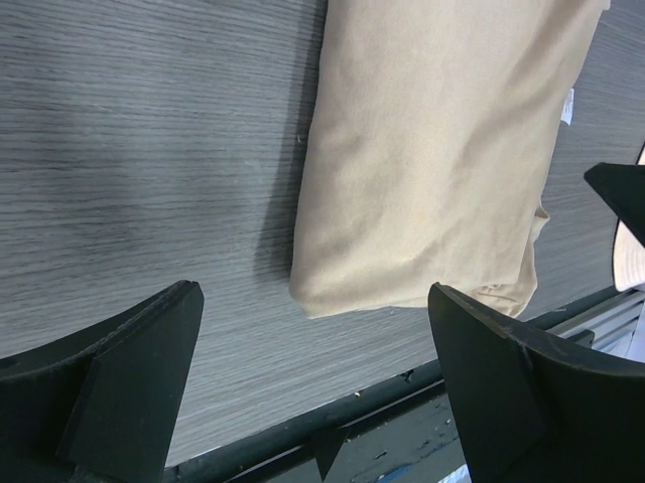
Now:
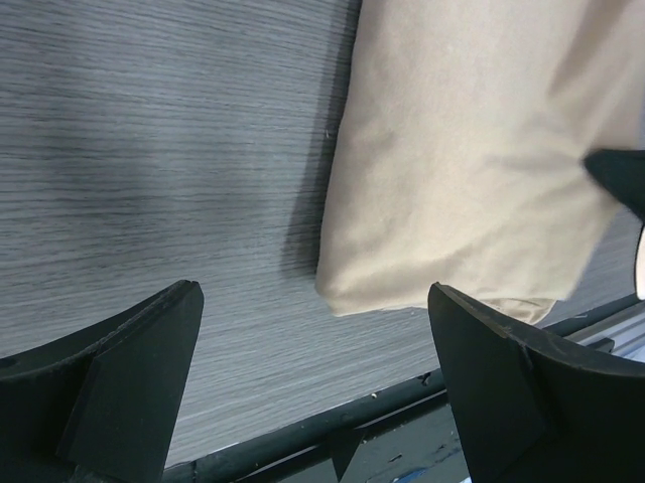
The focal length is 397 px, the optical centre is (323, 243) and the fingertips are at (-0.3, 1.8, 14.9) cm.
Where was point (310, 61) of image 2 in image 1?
[279, 68]
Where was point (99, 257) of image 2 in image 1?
[70, 267]
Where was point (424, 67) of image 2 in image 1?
[389, 72]
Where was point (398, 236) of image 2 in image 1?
[369, 238]
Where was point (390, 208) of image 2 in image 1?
[360, 211]
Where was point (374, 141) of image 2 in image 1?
[341, 145]
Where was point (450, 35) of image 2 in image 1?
[415, 39]
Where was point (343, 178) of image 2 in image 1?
[313, 182]
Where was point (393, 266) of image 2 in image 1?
[366, 266]
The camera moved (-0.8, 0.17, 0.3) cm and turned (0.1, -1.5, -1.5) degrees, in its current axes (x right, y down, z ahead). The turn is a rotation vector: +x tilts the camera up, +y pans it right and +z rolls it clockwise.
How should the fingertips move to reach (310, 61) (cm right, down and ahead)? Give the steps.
Same point in image 1: (279, 68)
Lens distortion: small
Without the rotation = (279, 68) rotated by (-0.1, 1.5, 1.5) degrees = (294, 68)
Shift in x = 294 - 310 = -16 px
Pixels from centre = 294 - 323 = -29 px
Depth = (focal length * move right - pixels from centre * move ahead) / shift = (397 * (-0.8) - (-29) * 0.3) / (-16) = (-317.6 - (-8.7)) / (-16) = -308.9 / (-16) = 19.3 cm
Right of the camera = (x - centre x) * depth / focal length = (310 - 323) * 19.3 / 397 = -0.6 cm
Down from the camera = (y - centre y) * depth / focal length = (61 - 243) * 19.3 / 397 = -8.8 cm
From the fingertips = (right, down, depth) - fingertips = (-0.6, -8.8, 19.3) - (-0.3, 1.8, 14.9) = (-0.3, -10.6, 4.4) cm
Between the fingers? no
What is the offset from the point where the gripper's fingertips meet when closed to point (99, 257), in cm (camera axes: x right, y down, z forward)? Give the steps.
Same point in image 1: (70, 267)
Lens distortion: small
Without the rotation = (70, 267) rotated by (-0.1, 1.5, 1.5) degrees = (84, 261)
Shift in x = 84 - 99 = -15 px
Pixels from centre = 84 - 323 = -239 px
Depth = (focal length * move right - pixels from centre * move ahead) / shift = (397 * (-0.8) - (-239) * 0.3) / (-15) = (-317.6 - (-71.7)) / (-15) = -245.9 / (-15) = 16.4 cm
Right of the camera = (x - centre x) * depth / focal length = (99 - 323) * 16.4 / 397 = -9.3 cm
Down from the camera = (y - centre y) * depth / focal length = (257 - 243) * 16.4 / 397 = 0.6 cm
From the fingertips = (right, down, depth) - fingertips = (-9.3, 0.6, 16.4) - (-0.3, 1.8, 14.9) = (-9.0, -1.2, 1.5) cm
Between the fingers? no
